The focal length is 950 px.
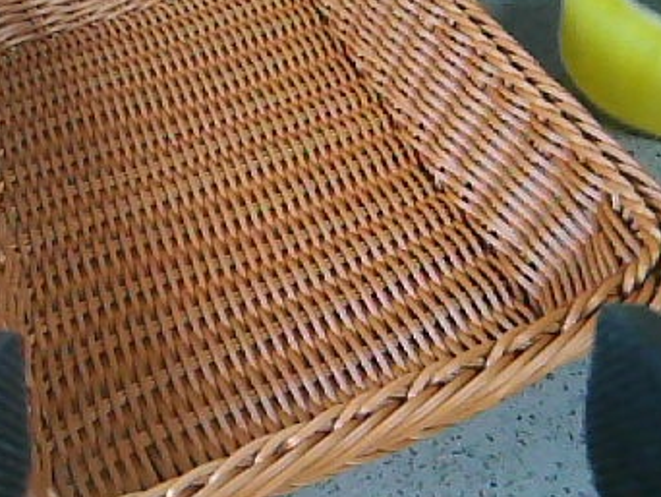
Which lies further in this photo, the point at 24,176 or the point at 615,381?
the point at 24,176

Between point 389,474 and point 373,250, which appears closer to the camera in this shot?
point 389,474

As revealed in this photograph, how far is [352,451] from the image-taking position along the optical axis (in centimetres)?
25.1

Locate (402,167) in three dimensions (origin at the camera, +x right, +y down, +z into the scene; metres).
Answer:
(0.030, -0.033, 0.386)

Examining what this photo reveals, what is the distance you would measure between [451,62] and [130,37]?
18.0 cm

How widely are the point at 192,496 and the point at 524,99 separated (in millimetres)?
179

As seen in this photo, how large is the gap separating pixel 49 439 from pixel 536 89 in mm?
204

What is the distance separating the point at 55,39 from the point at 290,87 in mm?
134

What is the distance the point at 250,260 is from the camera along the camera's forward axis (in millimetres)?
364

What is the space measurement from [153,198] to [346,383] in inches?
4.81

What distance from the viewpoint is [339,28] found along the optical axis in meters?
0.447

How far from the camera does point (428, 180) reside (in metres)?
0.380

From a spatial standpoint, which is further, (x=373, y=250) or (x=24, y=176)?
(x=24, y=176)

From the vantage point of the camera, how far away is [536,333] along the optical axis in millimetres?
266

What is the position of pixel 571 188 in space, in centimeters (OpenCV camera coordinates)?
(8.1, -2.0, 31.9)

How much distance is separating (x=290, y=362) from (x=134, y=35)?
0.215m

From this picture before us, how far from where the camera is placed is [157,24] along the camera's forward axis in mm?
472

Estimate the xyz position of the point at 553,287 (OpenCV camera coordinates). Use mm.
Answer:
(76, 13, 326)

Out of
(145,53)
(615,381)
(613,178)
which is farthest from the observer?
(145,53)

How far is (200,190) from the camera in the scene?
0.394 meters

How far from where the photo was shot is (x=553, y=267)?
0.327 m

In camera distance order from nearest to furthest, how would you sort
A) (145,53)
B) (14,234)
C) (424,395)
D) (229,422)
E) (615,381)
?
(615,381), (424,395), (229,422), (14,234), (145,53)

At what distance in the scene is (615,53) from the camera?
37.3 centimetres
